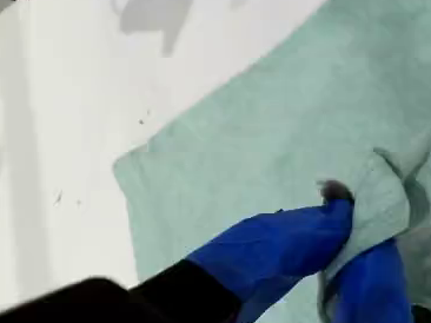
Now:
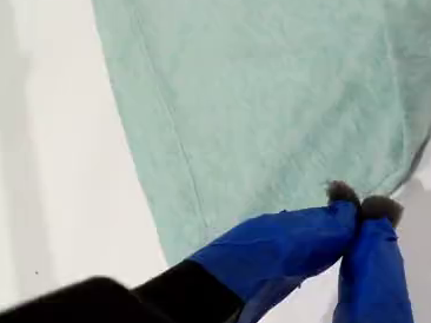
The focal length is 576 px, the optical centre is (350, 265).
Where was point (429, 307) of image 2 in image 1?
out of view
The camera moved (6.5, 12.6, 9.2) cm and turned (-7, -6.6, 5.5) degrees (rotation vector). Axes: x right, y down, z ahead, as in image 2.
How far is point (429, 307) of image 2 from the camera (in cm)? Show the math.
Same point in image 1: out of view, so can't triangulate
Depth ≈ 19.2 cm
